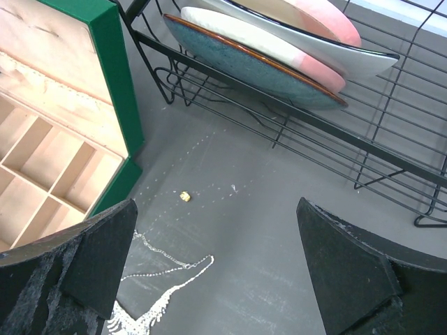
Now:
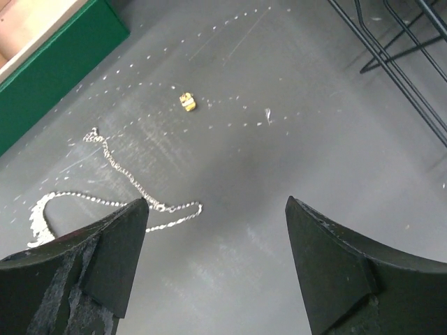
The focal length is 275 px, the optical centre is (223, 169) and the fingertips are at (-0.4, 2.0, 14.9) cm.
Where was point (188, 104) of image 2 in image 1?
[186, 197]
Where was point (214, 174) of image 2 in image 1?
[214, 233]
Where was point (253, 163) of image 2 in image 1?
[235, 219]
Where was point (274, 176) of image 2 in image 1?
[251, 222]
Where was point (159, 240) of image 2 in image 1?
[193, 289]
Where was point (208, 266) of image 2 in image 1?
[230, 297]
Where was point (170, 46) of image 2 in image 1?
[166, 170]
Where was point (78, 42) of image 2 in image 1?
[120, 184]
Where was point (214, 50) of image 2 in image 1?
[191, 164]
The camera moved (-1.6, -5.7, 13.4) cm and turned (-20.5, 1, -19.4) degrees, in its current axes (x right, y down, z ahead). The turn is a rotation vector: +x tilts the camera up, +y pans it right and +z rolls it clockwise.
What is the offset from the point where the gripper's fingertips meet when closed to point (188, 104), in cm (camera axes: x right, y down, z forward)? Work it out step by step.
In image 1: (186, 197)
Lens distortion: small, but the point shifts too little to triangulate reliably
Estimated depth ≈ 22.0 cm
Right of the camera = (x - centre x) * depth / focal length = (188 - 223) * 22.0 / 275 = -2.8 cm
Down from the camera = (y - centre y) * depth / focal length = (104 - 169) * 22.0 / 275 = -5.2 cm
From the fingertips = (right, down, depth) - fingertips = (-2.8, -5.2, 22.0) - (-0.4, 2.0, 14.9) = (-2.4, -7.2, 7.1) cm
Is that point where the fingertips would close? no
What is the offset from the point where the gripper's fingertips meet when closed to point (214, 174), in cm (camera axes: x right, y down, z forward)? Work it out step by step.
In image 1: (214, 233)
Lens distortion: small
Corrected for the turn = (214, 233) rotated by (20.5, -1, 19.4) degrees = (205, 128)
Shift in y = 128 - 174 = -46 px
Pixels from centre = 128 - 169 = -41 px
Depth = (focal length * move down - pixels from centre * move ahead) / shift = (275 * (-5.7) - (-41) * 13.4) / (-46) = (-1567.5 - (-549.4)) / (-46) = -1018.1 / (-46) = 22.1 cm
Right of the camera = (x - centre x) * depth / focal length = (214 - 223) * 22.1 / 275 = -0.7 cm
Down from the camera = (y - centre y) * depth / focal length = (174 - 169) * 22.1 / 275 = 0.4 cm
From the fingertips = (right, down, depth) - fingertips = (-0.7, 0.4, 22.1) - (-0.4, 2.0, 14.9) = (-0.3, -1.6, 7.2) cm
Is that point where the fingertips would close? no
